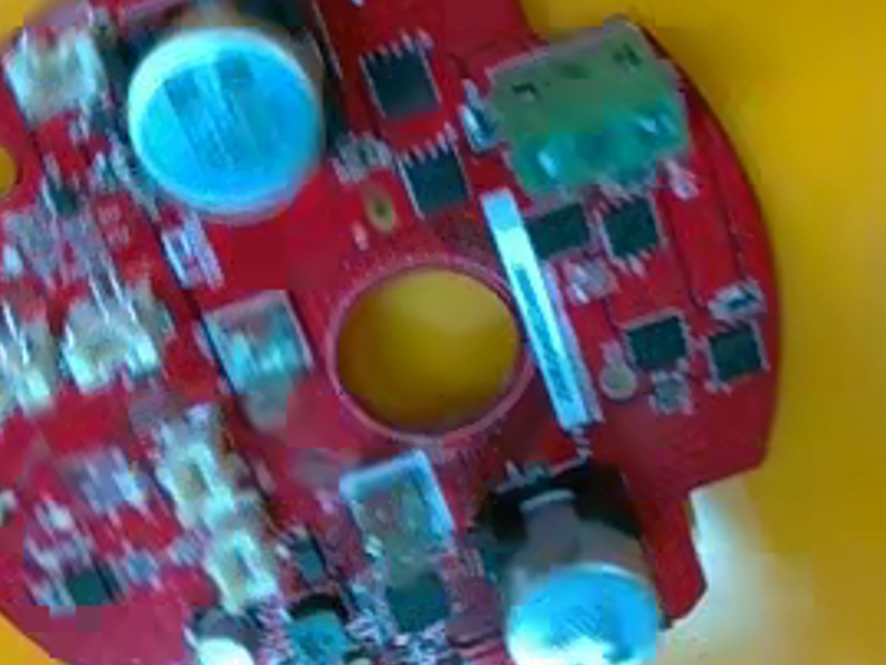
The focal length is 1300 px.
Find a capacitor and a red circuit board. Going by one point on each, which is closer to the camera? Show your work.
Capacitor: pixel (232, 113), depth ≈ 10.6 cm
Red circuit board: pixel (77, 488), depth ≈ 13.3 cm
Comparison: 10.6 < 13.3
Closer to the camera: capacitor
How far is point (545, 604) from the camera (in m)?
0.126
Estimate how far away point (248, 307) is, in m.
0.129
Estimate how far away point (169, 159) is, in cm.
10.7
